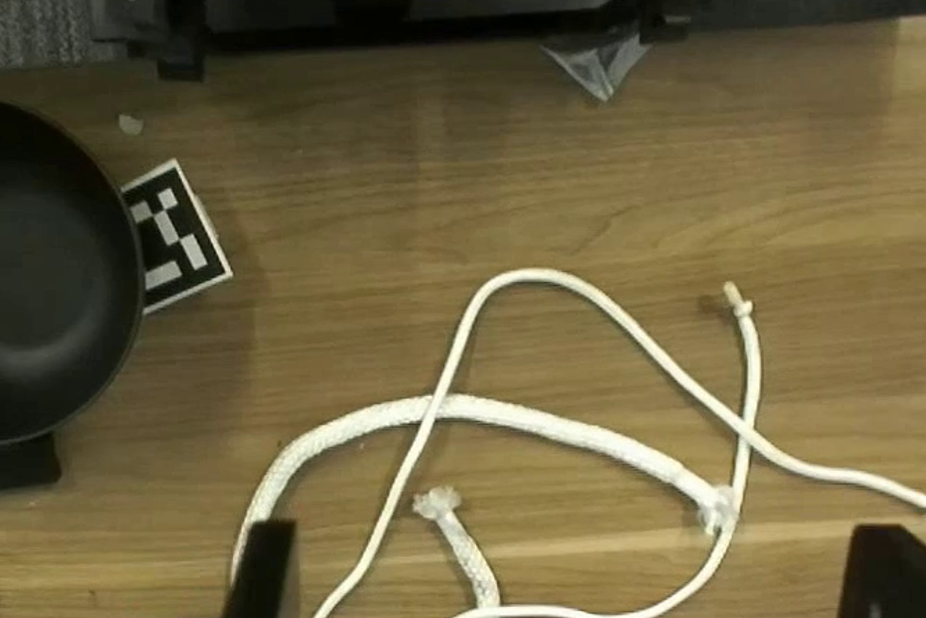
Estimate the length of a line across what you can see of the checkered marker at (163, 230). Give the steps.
True size ≈ 6.5 cm
Edge pixels: (141, 176), (190, 293)
Size in pixels = √((190 - 141)² + (293 - 176)²) = 127 px
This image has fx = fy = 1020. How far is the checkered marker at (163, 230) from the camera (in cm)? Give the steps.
Distance from the camera = focal length × true size / size in pixels = 1020 × 6.5 / 127 = 52.2 cm
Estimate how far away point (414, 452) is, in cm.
57.9
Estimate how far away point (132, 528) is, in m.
0.605
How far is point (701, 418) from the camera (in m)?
0.594
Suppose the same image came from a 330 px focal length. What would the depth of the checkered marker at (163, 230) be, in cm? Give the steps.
Distance from the camera = focal length × true size / size in pixels = 330 × 6.5 / 127 = 16.9 cm
